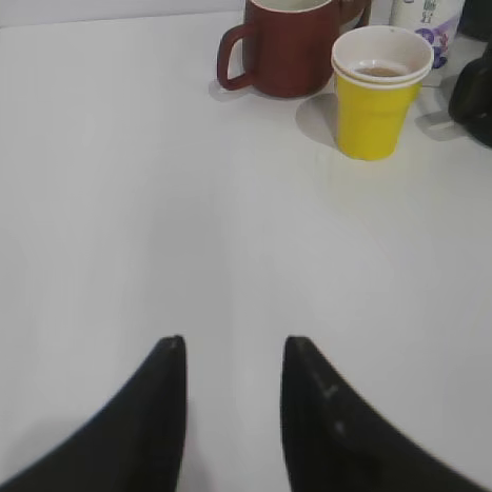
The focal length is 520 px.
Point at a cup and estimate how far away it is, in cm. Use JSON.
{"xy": [382, 63], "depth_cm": 40.7}
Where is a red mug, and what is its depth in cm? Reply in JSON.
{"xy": [289, 36], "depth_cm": 43.9}
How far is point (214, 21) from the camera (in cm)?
59.7
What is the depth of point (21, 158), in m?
0.451
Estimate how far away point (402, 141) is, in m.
0.431
